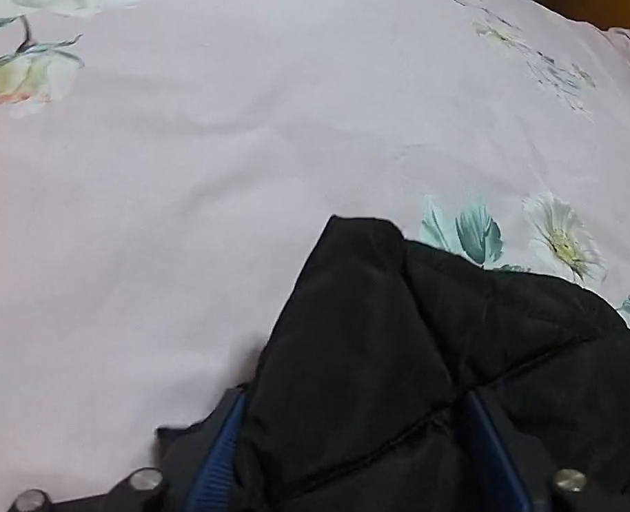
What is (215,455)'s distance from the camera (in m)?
0.09

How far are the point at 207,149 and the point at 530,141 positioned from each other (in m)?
0.32

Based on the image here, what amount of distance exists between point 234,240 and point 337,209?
66 millimetres

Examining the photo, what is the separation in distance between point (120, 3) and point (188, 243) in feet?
0.80

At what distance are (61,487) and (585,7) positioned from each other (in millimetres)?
1857

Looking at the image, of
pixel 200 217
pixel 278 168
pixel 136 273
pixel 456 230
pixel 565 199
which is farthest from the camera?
pixel 565 199

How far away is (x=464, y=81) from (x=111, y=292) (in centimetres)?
38.8

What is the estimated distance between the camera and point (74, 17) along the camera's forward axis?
0.829 feet

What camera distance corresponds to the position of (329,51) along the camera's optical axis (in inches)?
13.23

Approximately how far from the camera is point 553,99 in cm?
47.8

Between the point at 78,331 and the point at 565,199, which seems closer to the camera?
the point at 78,331

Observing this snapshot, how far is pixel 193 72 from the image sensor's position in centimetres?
26.5

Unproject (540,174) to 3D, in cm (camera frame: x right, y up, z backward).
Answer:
(20.9, 8.0, -35.3)

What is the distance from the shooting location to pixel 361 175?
0.877ft

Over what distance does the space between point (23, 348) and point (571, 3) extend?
1894 millimetres

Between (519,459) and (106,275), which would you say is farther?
(106,275)

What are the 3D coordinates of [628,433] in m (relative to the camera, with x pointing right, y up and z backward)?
(0.121, -0.068, -0.121)

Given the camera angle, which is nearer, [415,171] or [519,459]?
[519,459]

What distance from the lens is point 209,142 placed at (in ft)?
0.78

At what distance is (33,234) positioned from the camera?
17.1cm

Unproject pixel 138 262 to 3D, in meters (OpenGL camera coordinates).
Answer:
(-0.082, -0.002, -0.186)

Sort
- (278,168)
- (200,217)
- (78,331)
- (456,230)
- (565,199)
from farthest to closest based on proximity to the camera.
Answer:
1. (565,199)
2. (456,230)
3. (278,168)
4. (200,217)
5. (78,331)

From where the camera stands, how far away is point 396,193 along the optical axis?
0.27 metres
